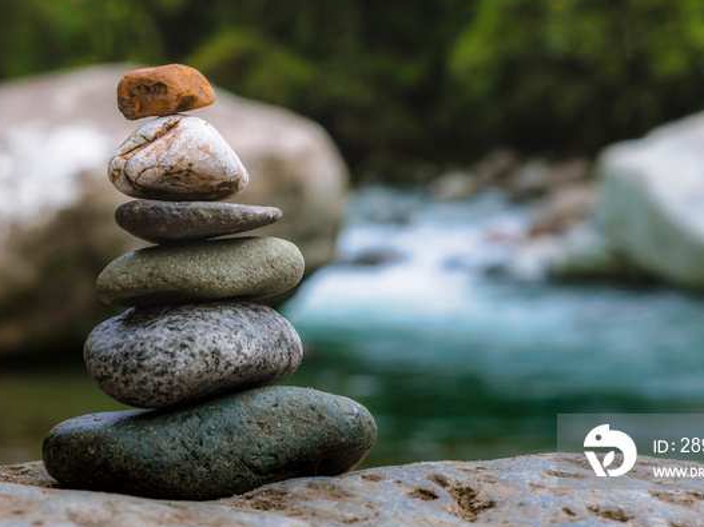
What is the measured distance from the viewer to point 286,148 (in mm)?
5725

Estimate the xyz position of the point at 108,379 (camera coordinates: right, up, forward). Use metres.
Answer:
(-0.66, -0.31, 2.24)

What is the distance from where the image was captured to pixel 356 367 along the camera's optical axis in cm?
616

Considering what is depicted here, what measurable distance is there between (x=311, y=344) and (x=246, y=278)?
450 cm

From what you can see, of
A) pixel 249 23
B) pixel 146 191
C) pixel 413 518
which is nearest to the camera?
pixel 413 518

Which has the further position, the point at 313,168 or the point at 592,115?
the point at 592,115

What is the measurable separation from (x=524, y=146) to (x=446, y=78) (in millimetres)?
2685

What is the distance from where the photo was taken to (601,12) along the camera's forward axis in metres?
15.2

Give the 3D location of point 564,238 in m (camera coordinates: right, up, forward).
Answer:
(2.53, 0.30, 9.91)

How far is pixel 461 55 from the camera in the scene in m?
16.6

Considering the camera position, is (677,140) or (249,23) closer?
(677,140)

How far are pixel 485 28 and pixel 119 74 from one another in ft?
38.5

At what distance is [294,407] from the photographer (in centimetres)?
234

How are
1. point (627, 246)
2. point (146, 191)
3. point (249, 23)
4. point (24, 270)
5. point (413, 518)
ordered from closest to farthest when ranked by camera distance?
point (413, 518) < point (146, 191) < point (24, 270) < point (627, 246) < point (249, 23)

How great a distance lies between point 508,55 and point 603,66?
1.96 m

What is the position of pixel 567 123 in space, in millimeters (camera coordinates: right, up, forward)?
(4042, 2637, 15611)

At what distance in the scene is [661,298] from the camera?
8.39m

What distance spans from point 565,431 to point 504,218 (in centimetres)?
717

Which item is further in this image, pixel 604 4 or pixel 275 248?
pixel 604 4

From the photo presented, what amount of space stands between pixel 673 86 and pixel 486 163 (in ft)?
11.4

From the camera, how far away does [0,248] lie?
5.29m

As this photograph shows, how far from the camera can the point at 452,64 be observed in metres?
16.9

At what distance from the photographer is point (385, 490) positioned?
2177 mm
